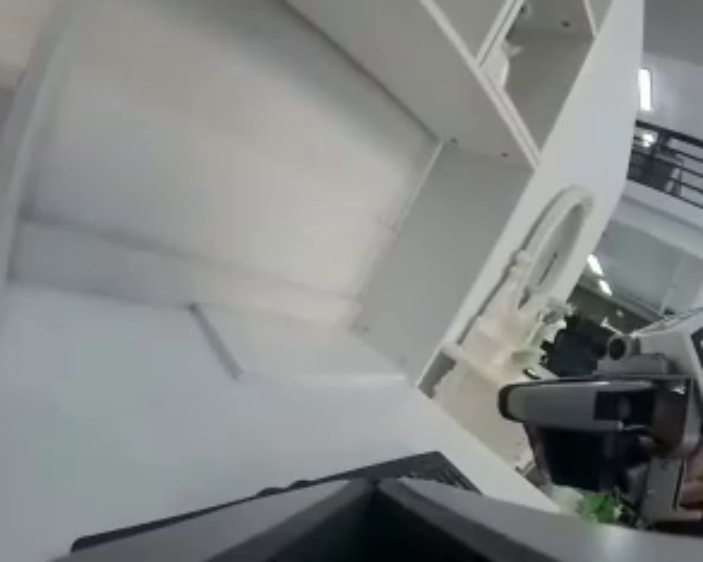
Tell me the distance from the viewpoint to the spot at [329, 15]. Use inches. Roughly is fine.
I'd estimate 17 inches.

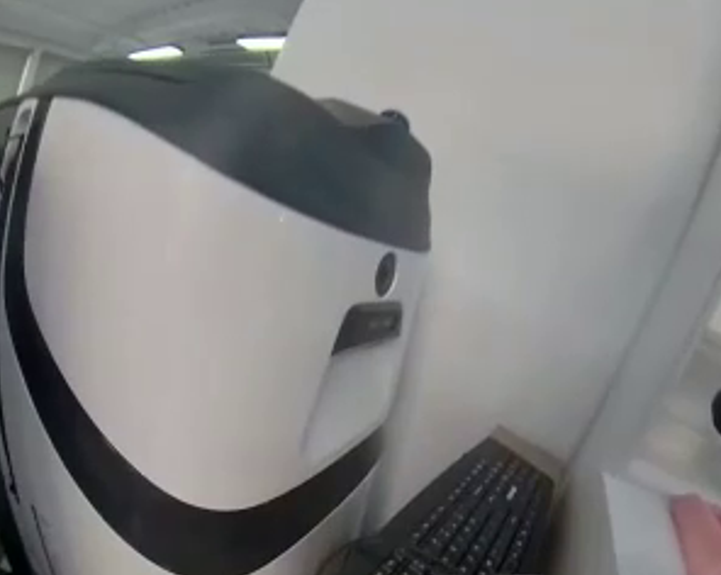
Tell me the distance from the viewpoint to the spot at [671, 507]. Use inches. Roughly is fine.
I'd estimate 12 inches.

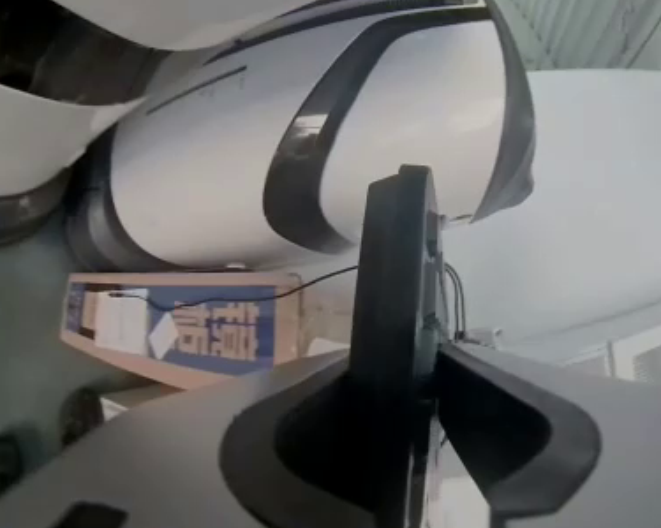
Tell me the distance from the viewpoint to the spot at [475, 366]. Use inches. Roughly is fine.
I'd estimate 3 inches.

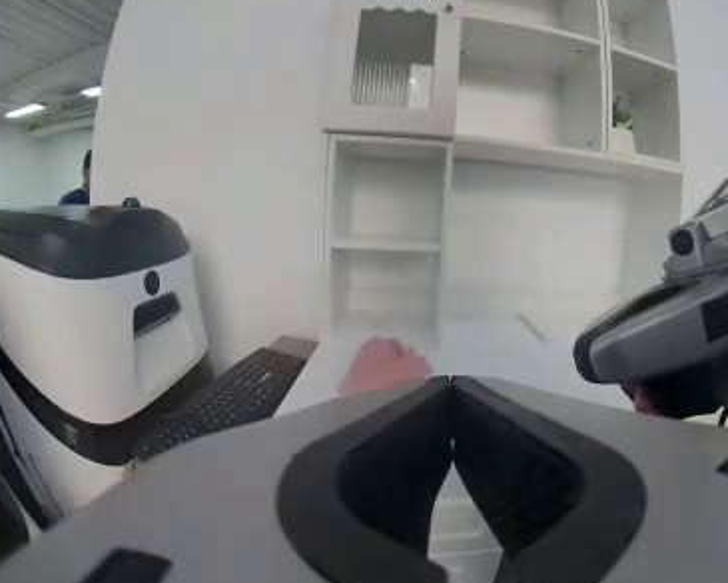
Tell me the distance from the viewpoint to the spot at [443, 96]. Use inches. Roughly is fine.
I'd estimate 22 inches.

